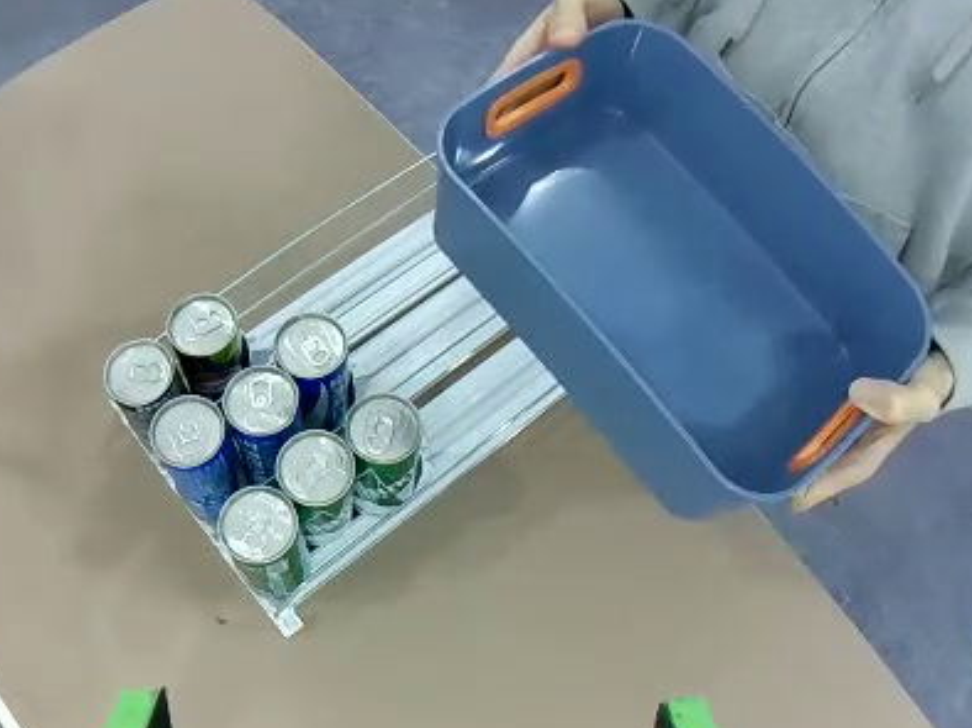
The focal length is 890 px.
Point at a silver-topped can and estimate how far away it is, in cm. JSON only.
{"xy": [317, 460], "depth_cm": 57.8}
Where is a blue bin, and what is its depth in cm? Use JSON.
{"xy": [647, 230], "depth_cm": 62.0}
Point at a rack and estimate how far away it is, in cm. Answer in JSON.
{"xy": [428, 341], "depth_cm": 75.7}
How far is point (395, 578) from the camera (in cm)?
69.8
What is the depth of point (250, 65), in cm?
86.1
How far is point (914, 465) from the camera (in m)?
1.72
